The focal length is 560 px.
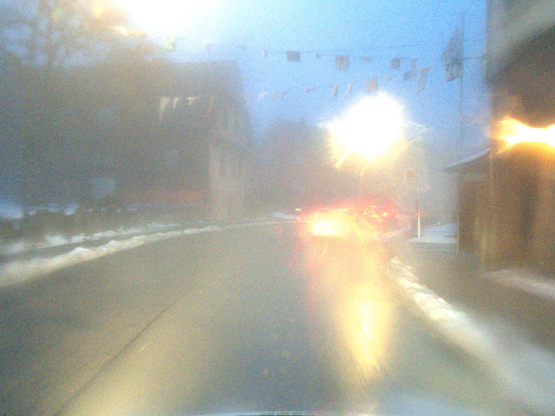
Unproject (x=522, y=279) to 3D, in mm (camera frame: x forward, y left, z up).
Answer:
(11115, -4847, -1348)

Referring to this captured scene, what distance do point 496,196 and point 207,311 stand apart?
379 inches

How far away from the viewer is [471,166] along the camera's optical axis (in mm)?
15767

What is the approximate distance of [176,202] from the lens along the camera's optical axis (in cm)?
3257

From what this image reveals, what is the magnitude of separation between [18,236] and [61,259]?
10.1 feet

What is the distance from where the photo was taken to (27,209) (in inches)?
561

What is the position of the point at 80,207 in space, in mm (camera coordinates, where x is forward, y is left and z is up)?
(17793, 6273, 8)

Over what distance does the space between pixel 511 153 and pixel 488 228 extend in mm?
3967

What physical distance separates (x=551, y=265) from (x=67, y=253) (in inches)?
408

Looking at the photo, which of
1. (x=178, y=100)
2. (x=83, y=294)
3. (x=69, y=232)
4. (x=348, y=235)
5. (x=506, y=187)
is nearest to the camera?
(x=83, y=294)

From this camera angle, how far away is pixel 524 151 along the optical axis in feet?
44.5

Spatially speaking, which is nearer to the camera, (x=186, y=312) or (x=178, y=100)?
(x=186, y=312)

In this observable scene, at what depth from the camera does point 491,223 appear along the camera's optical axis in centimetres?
1458

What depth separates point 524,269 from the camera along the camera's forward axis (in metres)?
12.4

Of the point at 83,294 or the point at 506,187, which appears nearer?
the point at 83,294

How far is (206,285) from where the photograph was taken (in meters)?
9.97

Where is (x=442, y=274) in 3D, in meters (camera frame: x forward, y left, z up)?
(12.17, -3.58, -1.38)

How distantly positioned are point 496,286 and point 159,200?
82.1 ft

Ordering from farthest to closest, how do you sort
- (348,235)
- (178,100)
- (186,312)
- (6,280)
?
(348,235) → (178,100) → (6,280) → (186,312)

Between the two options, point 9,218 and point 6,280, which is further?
point 9,218

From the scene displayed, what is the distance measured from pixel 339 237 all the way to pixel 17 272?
1417 centimetres

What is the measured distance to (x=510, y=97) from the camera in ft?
45.1

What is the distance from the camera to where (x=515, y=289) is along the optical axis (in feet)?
32.6
